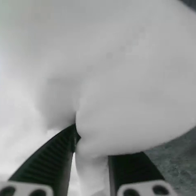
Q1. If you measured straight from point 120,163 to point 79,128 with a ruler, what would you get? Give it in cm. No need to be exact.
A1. 5

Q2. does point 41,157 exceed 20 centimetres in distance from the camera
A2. No

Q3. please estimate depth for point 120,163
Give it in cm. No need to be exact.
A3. 13

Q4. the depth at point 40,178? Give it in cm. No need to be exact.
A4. 11

